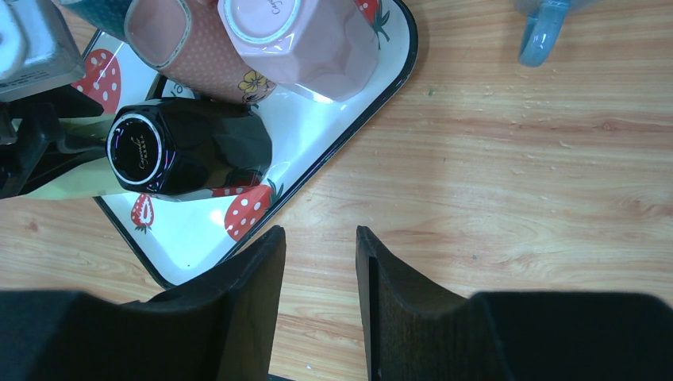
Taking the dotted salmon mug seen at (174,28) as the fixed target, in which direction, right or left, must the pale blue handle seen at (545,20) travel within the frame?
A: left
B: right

A: left

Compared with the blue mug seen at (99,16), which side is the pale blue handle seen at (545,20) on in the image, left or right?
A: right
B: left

A: right

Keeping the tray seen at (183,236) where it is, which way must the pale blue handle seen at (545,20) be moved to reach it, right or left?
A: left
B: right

A: left

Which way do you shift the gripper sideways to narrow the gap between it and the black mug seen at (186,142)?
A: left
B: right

A: left

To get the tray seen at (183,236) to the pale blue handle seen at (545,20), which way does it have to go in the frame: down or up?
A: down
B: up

B: up

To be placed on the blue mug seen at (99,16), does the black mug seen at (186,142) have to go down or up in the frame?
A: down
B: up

B: up

